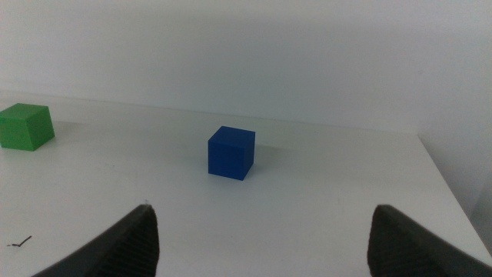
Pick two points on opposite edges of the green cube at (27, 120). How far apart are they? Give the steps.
Physical span ≈ 7.0 cm
Opposite edges: (27, 104), (27, 149)
Span in the image = 149 - 104 = 45 px
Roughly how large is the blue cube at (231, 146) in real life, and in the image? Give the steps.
Physical span ≈ 6.7 cm
Opposite edges: (226, 176), (235, 129)
Span in the image = √((235 - 226)² + (176 - 129)²) = 48 px
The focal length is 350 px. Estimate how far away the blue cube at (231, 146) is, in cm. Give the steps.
Distance = focal length · physical span / span in the image = 350 · 6.7 / 48 = 48.9 cm
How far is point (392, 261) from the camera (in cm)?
10.2
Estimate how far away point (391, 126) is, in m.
0.615
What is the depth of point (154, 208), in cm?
40.1
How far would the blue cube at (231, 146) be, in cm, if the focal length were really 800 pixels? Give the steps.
Distance = focal length · physical span / span in the image = 800 · 6.7 / 48 = 111.7 cm
